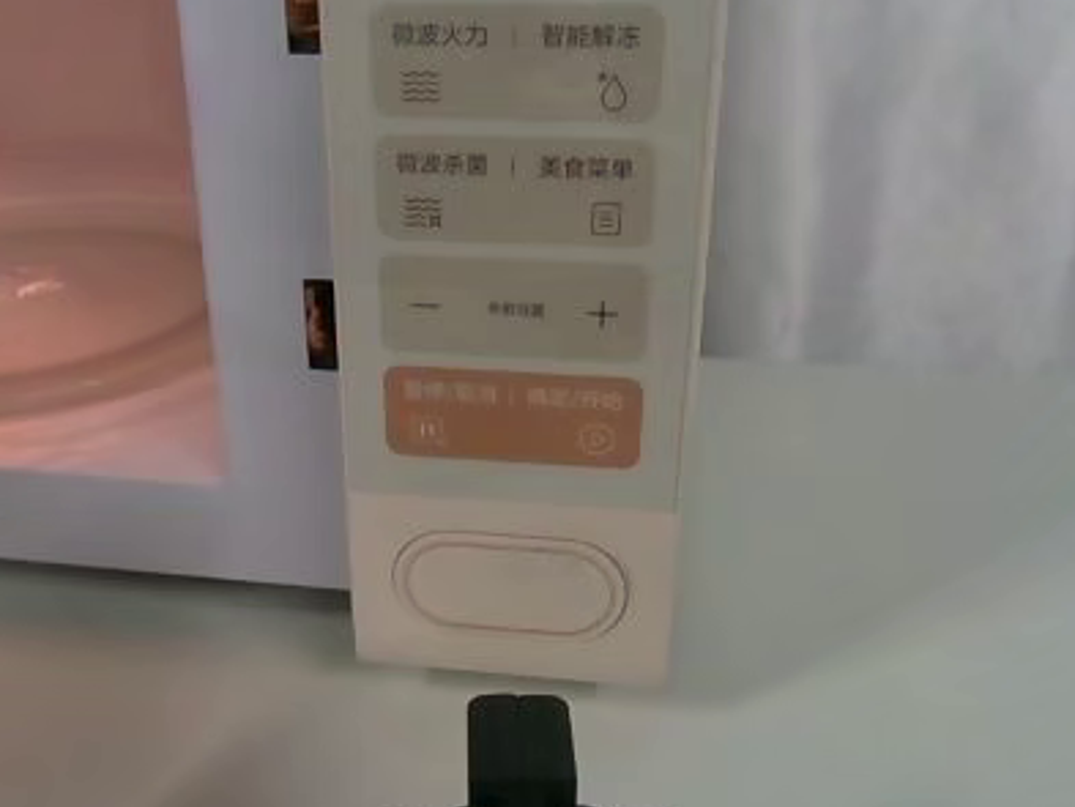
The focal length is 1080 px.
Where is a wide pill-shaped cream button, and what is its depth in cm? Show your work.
Location: (515, 592)
Opposite edges: (394, 576), (628, 594)
Size in pixels = √((628 - 394)² + (594 - 576)²) = 235 px
Physical size ≈ 5.8 cm
Depth = focal length · physical size / size in pixels = 1080 · 5.8 / 235 = 26.7 cm
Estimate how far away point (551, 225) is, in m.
0.227
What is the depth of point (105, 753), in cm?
27.0
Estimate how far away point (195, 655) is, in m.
0.303
